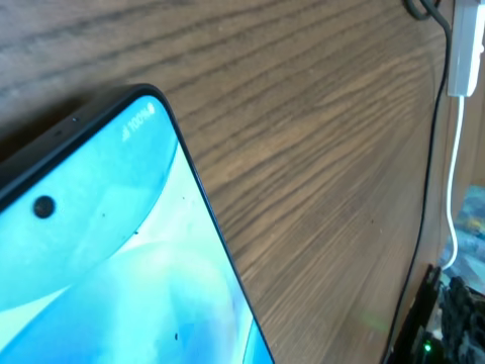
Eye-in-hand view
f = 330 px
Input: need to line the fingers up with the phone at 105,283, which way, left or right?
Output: Left.
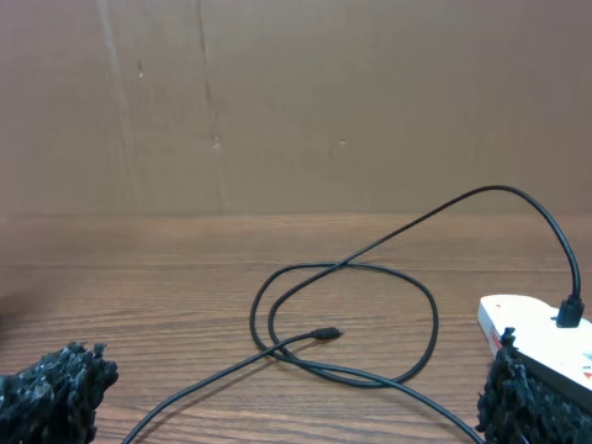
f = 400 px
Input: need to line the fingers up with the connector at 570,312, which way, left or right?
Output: Right.
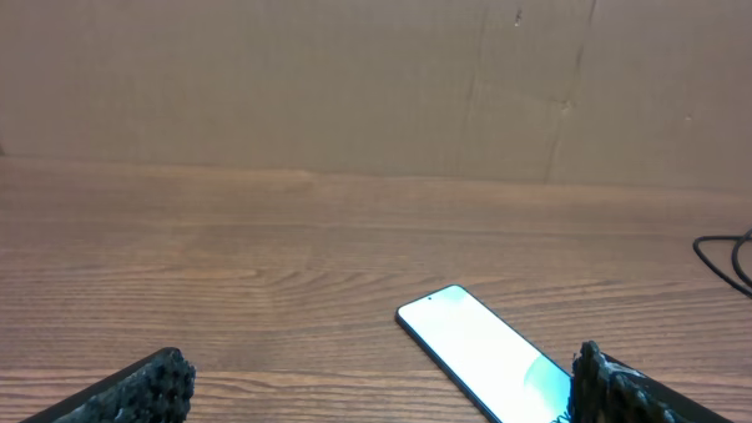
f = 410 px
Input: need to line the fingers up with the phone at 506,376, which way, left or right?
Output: Right.
